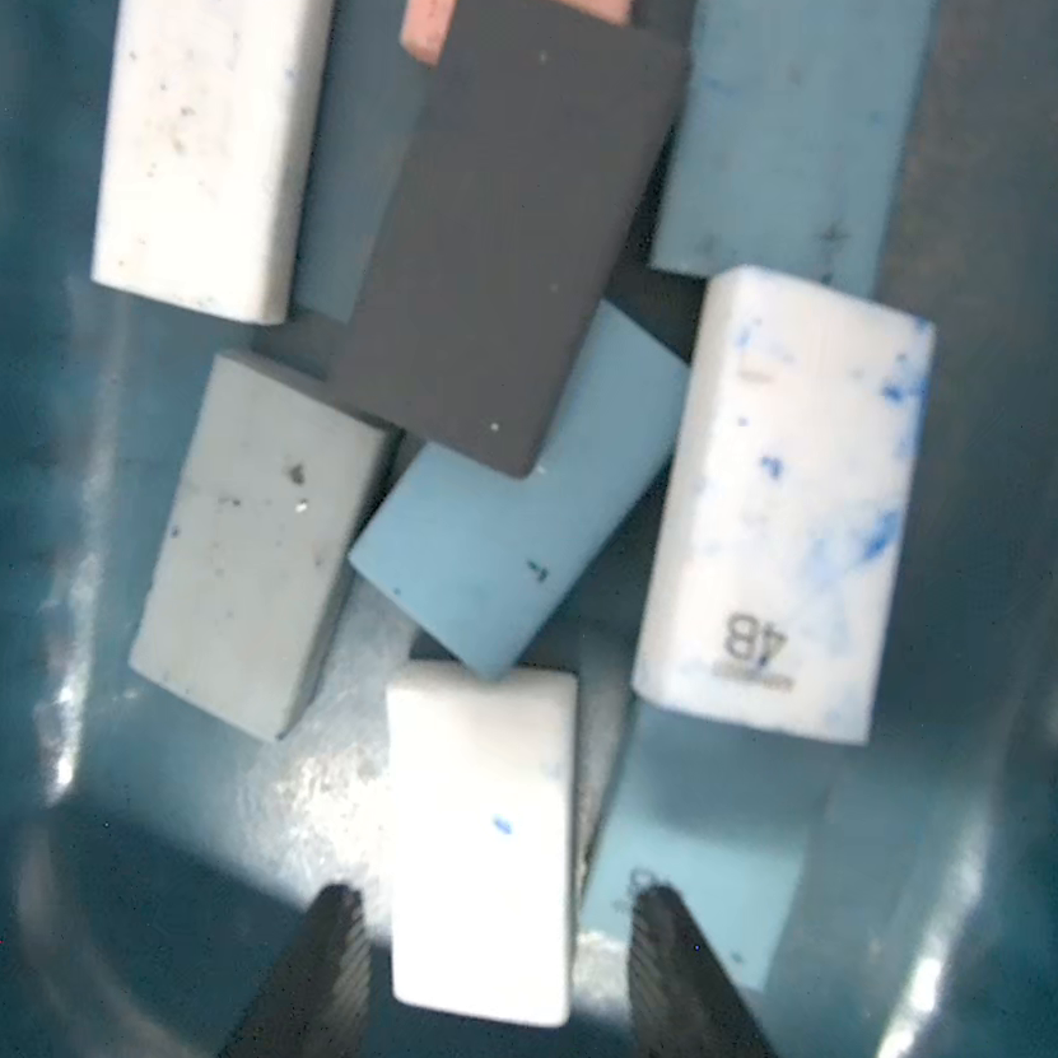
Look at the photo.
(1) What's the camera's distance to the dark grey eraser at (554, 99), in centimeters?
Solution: Approximately 8.8 cm
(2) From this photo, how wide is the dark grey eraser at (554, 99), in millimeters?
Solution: Approximately 24 mm
